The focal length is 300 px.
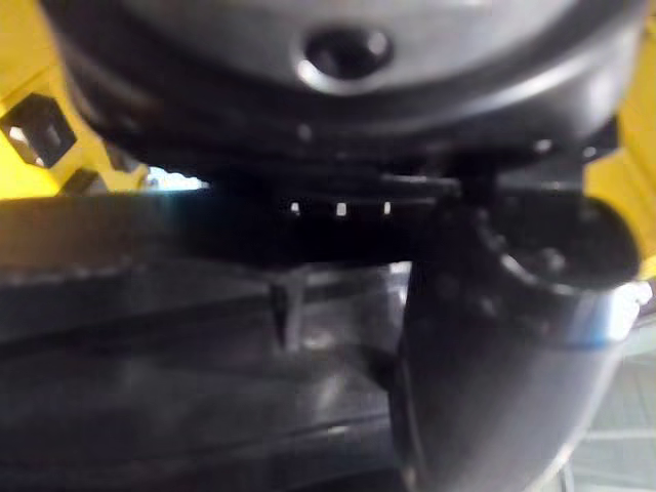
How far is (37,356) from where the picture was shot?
0.062 metres

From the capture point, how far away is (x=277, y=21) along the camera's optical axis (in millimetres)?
41

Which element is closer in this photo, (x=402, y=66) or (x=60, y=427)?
(x=402, y=66)

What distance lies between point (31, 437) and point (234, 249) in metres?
0.066

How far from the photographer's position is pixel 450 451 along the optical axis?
6.2cm

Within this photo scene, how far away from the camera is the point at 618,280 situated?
40 millimetres

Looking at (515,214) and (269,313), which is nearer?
(515,214)

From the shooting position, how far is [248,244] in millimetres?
63

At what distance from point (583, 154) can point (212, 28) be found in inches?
2.31

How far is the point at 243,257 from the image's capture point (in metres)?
0.062

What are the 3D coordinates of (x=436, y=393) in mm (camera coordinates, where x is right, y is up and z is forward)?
(19, -27, 62)

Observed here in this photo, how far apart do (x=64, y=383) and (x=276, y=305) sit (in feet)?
0.160

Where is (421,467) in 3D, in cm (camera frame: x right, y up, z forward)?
(1.8, -4.7, 7.0)

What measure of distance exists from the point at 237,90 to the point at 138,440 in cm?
8.2

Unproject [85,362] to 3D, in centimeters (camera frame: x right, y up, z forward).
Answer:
(-5.5, -2.2, 6.5)

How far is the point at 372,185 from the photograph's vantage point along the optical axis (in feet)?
0.199

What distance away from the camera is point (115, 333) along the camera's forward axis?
6.4 cm

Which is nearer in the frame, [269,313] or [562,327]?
[562,327]

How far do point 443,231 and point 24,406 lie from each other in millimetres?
96

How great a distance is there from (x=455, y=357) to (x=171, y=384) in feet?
0.208

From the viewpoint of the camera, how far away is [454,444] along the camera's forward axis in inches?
2.39
